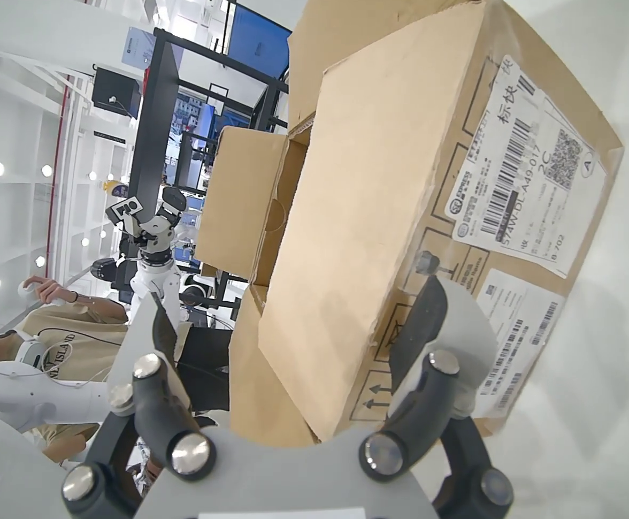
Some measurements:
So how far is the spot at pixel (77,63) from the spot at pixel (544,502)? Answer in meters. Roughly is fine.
approximately 4.64 meters
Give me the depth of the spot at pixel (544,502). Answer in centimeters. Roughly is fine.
approximately 16 centimeters
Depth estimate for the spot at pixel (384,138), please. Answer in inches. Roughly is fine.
approximately 6 inches
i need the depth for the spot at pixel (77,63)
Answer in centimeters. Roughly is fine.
approximately 271 centimeters
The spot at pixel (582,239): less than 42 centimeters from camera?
yep
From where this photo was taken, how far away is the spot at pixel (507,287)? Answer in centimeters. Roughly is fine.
approximately 15 centimeters
